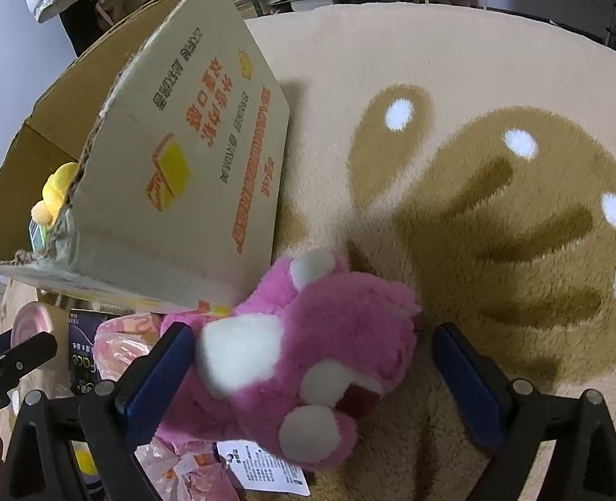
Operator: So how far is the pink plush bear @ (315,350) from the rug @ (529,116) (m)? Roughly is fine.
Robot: Approx. 0.18 metres
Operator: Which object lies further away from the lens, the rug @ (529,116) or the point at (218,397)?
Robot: The rug @ (529,116)
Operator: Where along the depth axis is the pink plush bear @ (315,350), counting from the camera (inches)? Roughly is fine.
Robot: Approx. 3 inches
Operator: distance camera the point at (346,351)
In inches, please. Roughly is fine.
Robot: Approx. 3 inches
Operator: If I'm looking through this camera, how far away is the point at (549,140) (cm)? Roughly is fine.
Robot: Approx. 12 centimetres
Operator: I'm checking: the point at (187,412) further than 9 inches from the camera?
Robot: No
